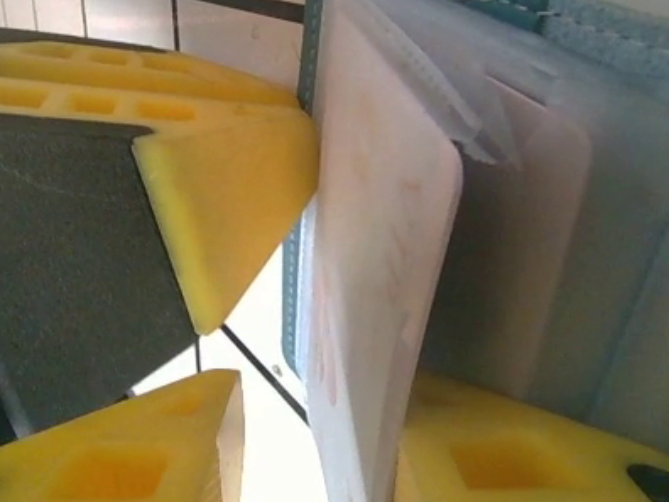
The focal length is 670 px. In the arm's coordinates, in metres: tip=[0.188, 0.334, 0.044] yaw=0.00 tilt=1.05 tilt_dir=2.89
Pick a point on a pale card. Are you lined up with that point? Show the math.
Pale card: pixel (379, 300)
Going straight down, the gripper lands at: (424, 355)
Gap right in the picture ≈ 0.010 m, ignoring height (the point only appears left of the landing spot because of the viewpoint)
Gap up in the picture ≈ 0.017 m
Picture right, in the arm's axes = (cos(yaw), sin(yaw)) = (cos(0.00), sin(0.00)) = (1.000, 0.000)
Picture up, in the arm's axes = (-sin(yaw), cos(yaw)) = (0.000, 1.000)
Move = gap right × picture right + gap up × picture up = 0.010 × (1.000, 0.000) + 0.017 × (0.000, 1.000) = (0.010, 0.017) m
Target = tip + move = (0.188, 0.334) + (0.010, 0.017) = (0.198, 0.351) m
Distance to move = √(0.010² + 0.017²) = 0.01972 m
Lined up (within 0.02 m)? 0.01972 < 0.02, so yes
